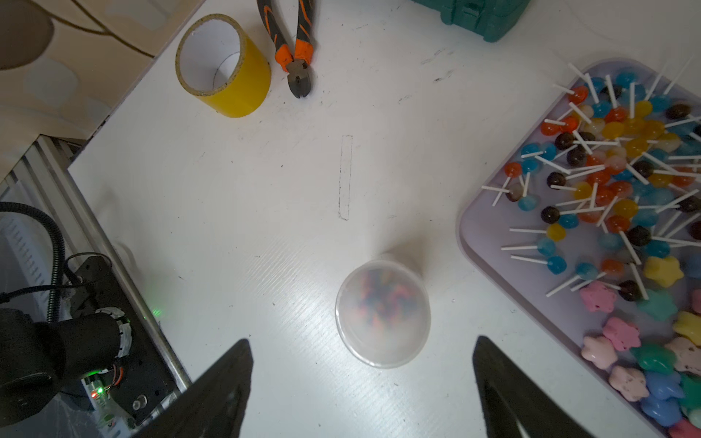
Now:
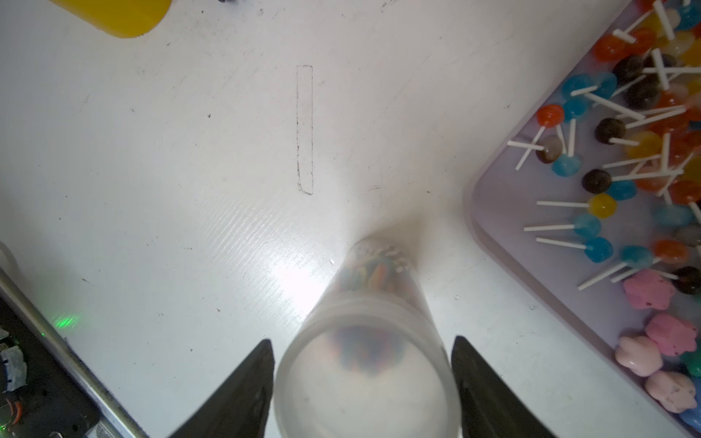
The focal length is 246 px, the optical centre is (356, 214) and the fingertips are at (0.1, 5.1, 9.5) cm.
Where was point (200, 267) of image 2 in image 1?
[264, 270]
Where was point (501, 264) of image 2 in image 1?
[485, 274]
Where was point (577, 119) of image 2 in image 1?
[531, 172]
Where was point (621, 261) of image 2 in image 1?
[576, 275]
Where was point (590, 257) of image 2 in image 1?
[551, 270]
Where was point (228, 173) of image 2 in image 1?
[290, 204]
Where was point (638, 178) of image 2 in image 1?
[578, 213]
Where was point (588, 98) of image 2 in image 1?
[537, 159]
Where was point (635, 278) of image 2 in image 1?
[587, 287]
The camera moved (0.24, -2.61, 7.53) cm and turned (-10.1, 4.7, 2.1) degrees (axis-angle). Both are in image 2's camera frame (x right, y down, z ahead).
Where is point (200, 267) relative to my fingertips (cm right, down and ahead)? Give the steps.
In image 1: (264, 270)
Lens distortion: small
Without the rotation = (264, 270) rotated by (10.1, -4.7, -2.1) degrees = (244, 231)
Disparity in x = 244 − 200 = 44 px
Pixels from centre = 244 − 356 = -112 px
Depth = (focal length × move right − pixels from centre × move ahead) / disparity = (246 × 0.24 − (-112) × 7.53) / 44 = (59.04 − (-843.36)) / 44 = 902.4 / 44 = 20.5 cm
Right of the camera ≈ -13.1 cm
Down from the camera ≈ 4.2 cm
From the fingertips = (right, down, depth) − fingertips = (-13.1, 4.2, 20.5) − (0.1, 5.1, 9.5) = (-13.2, -0.9, 11.0) cm
Would the fingertips close on that exact spot? no
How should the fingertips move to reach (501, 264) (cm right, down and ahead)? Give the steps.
In image 1: (485, 274)
Lens distortion: small
Without the rotation = (485, 274) rotated by (10.1, -4.7, -2.1) degrees = (459, 224)
Disparity in x = 459 − 501 = -42 px
Pixels from centre = 459 − 356 = 103 px
Depth = (focal length × move right − pixels from centre × move ahead) / disparity = (246 × 0.24 − 103 × 7.53) / (-42) = (59.04 − 775.59) / (-42) = -716.55 / (-42) = 17.1 cm
Right of the camera ≈ 10.1 cm
Down from the camera ≈ 3.3 cm
From the fingertips = (right, down, depth) − fingertips = (10.1, 3.3, 17.1) − (0.1, 5.1, 9.5) = (10.0, -1.8, 7.6) cm
Would the fingertips close on that exact spot? no
